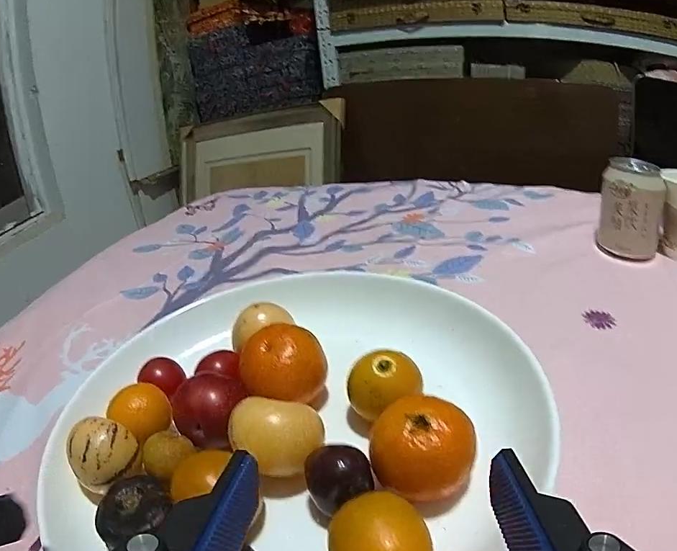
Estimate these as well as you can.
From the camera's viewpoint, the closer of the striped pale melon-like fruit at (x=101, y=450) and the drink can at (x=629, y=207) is the striped pale melon-like fruit.
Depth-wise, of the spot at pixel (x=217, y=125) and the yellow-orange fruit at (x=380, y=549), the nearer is the yellow-orange fruit at (x=380, y=549).
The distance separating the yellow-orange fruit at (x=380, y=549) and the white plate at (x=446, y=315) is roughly one hundred fifty-nine millimetres.
